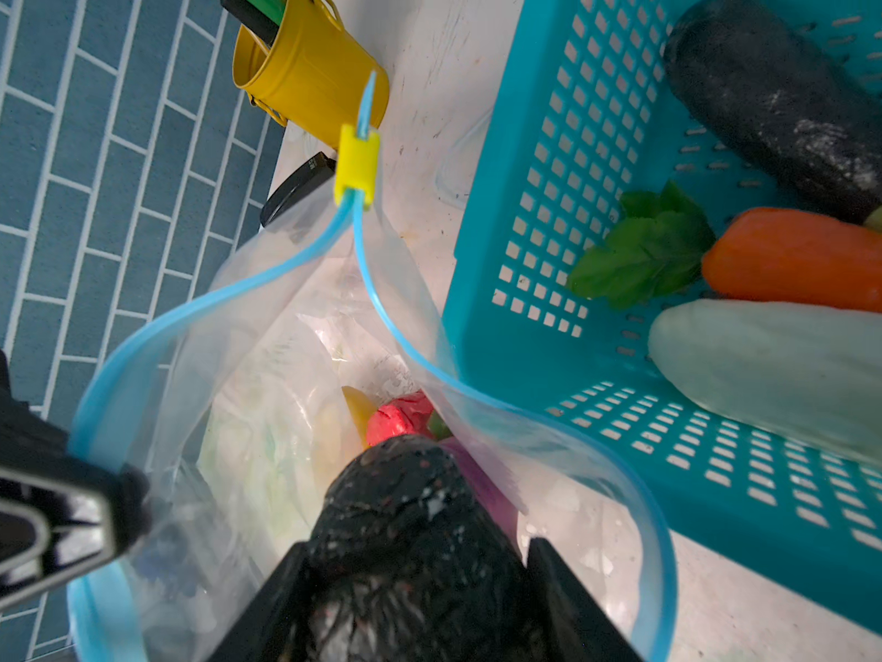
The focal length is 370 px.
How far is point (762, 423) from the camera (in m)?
0.152
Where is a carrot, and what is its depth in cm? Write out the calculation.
Position in the image: (794, 256)
Endpoints: (817, 304), (828, 217)
Size in the image = √((828 - 817)² + (304 - 217)²) = 88 px
Real size ≈ 3.3 cm
Depth = focal length · real size / size in the image = 370 · 3.3 / 88 = 13.9 cm
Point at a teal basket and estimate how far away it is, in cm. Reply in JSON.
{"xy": [592, 132], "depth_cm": 18.6}
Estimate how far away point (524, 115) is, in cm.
15.9
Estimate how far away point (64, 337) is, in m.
0.449
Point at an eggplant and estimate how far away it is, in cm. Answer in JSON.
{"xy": [754, 79], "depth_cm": 16.1}
